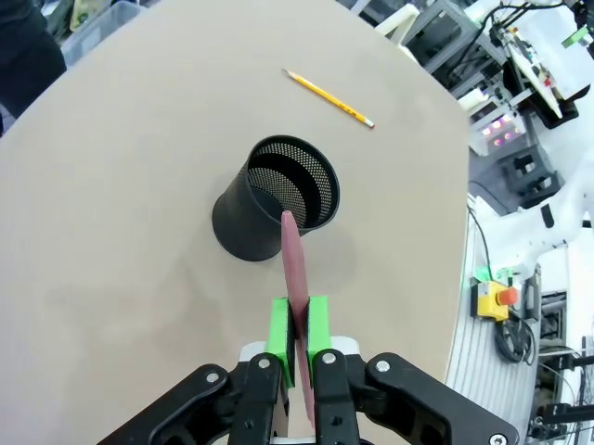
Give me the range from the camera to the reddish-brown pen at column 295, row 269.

Roughly 13.8cm.

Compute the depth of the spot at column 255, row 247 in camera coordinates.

Roughly 29.7cm.

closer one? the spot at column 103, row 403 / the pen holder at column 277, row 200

The spot at column 103, row 403.

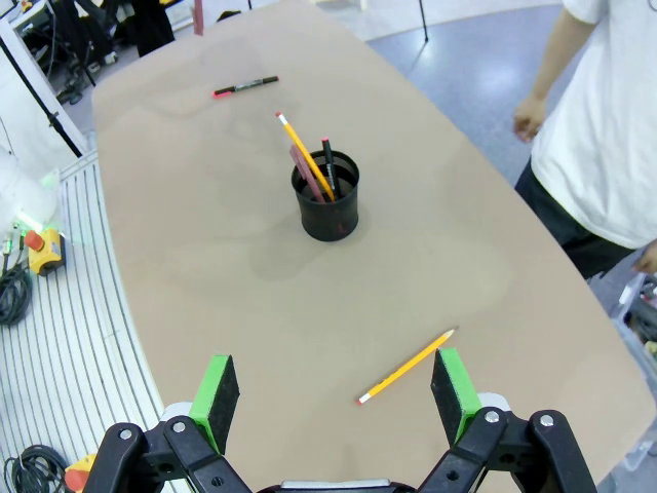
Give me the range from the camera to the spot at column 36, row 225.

Roughly 68.6cm.

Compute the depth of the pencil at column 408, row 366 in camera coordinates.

Roughly 43.4cm.

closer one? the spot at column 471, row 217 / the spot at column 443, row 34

The spot at column 471, row 217.

